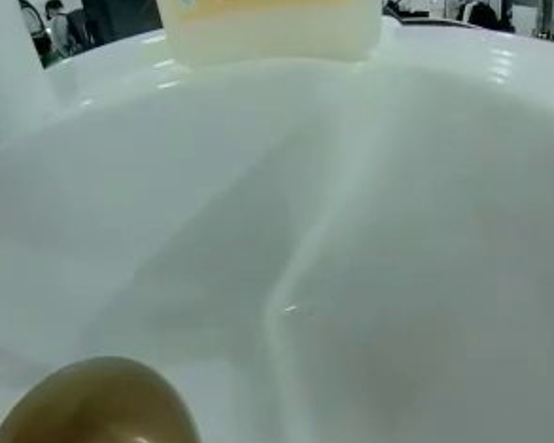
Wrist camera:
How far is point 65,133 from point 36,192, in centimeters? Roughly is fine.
3 cm

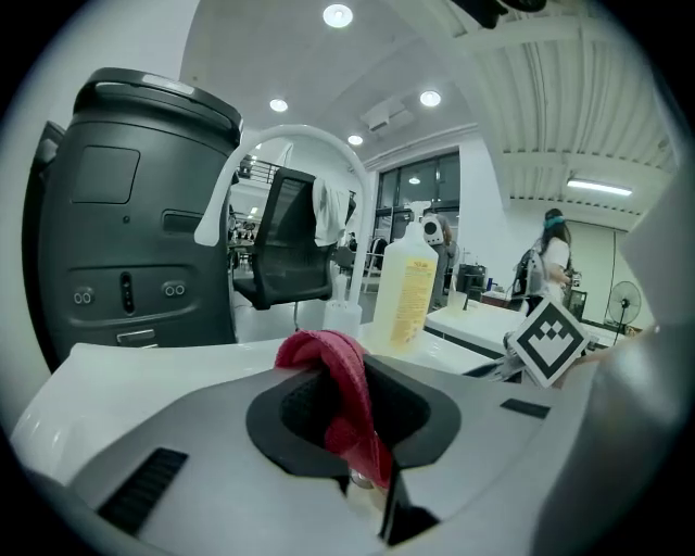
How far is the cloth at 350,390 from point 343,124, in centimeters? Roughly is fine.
668 cm

